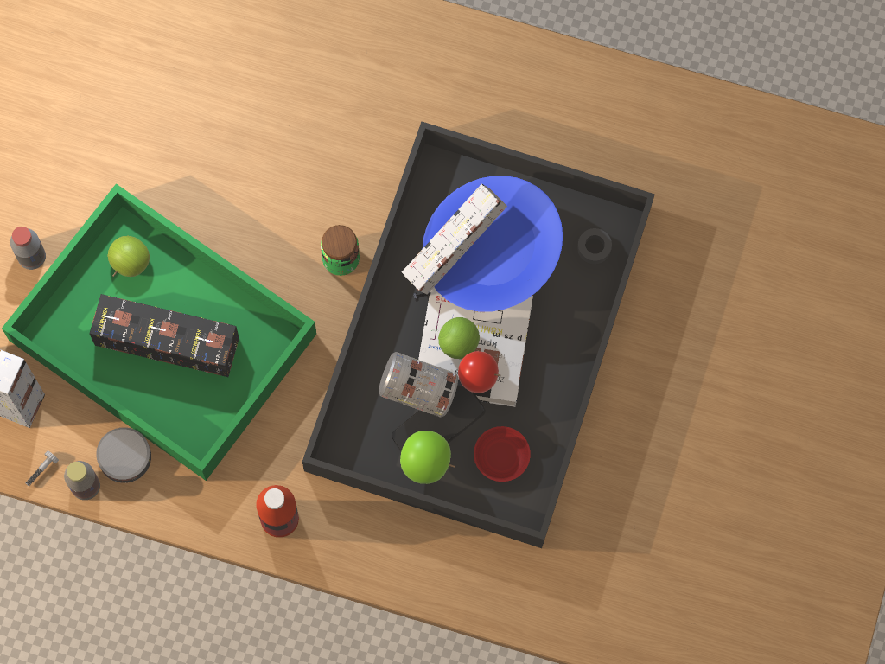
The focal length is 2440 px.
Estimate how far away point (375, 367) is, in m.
3.962
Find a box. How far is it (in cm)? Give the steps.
Position in the image: (164, 335)
Opposite edges: (93, 318), (235, 352)
Size in the image = sqrt((235 - 93)^2 + (352 - 318)^2) = 146 px
Real size: about 23.3 cm
Distance = focal length * real size / size in the image = 2440 * 23.3 / 146 = 389.4 cm
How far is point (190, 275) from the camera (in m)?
4.000
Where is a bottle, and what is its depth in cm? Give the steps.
Position in the image: (277, 511)
Opposite edges: (258, 516), (296, 506)
Size in the image = sqrt((296 - 258)^2 + (516 - 506)^2) = 39 px
Real size: about 6.0 cm
Distance = focal length * real size / size in the image = 2440 * 6.0 / 39 = 375.4 cm
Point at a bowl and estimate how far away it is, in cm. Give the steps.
Position in the image: (501, 454)
Opposite edges: (482, 434), (521, 473)
Size in the image = sqrt((521 - 482)^2 + (473 - 434)^2) = 55 px
Real size: about 8.9 cm
Distance = focal length * real size / size in the image = 2440 * 8.9 / 55 = 394.8 cm
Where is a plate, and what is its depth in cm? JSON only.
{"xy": [502, 247], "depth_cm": 395.3}
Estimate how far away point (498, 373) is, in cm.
387.9
